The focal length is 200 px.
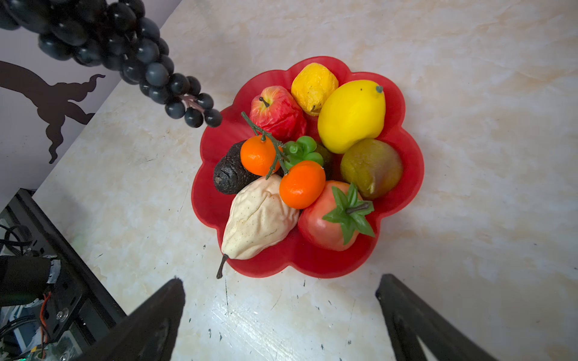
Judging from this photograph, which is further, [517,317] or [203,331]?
[203,331]

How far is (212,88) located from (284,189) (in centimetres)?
31.0

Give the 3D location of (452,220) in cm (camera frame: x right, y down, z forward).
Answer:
(16.7, 4.2, 19.8)

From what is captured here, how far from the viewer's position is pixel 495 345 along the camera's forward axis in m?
0.16

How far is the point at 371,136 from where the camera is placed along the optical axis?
19.9 cm

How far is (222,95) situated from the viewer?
1.248 ft

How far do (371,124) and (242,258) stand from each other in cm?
17.1

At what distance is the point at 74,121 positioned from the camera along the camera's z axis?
535 millimetres

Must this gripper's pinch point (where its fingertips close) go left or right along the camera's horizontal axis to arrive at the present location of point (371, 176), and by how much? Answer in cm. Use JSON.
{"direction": "right", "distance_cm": 7.2}

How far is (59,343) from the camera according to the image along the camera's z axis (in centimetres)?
28.2

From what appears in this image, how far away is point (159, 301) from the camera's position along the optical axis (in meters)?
0.08

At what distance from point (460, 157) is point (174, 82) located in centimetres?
30.4

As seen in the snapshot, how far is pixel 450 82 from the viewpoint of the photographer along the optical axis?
0.822 ft

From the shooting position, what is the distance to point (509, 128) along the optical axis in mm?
211

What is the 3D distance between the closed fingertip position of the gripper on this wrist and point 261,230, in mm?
97

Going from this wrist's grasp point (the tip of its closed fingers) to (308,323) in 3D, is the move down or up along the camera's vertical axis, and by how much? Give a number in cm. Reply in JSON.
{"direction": "down", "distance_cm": 9.1}

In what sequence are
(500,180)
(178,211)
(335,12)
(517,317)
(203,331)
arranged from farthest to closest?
(335,12)
(178,211)
(203,331)
(500,180)
(517,317)

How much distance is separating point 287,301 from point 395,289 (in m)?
0.16

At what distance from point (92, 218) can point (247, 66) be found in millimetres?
389

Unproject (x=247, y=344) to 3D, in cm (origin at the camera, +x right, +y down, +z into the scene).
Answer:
(-3.6, 16.9, 21.5)

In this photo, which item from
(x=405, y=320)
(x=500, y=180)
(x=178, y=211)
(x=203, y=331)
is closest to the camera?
(x=405, y=320)

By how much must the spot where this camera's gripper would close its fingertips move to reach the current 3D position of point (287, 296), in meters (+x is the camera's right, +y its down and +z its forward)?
(0.005, 0.073, 0.125)

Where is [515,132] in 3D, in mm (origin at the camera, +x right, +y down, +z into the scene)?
(241, -39, 208)

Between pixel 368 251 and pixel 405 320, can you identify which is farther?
pixel 368 251

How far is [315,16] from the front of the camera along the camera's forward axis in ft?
1.25

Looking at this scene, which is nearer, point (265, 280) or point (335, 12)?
point (265, 280)

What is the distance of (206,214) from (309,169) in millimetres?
136
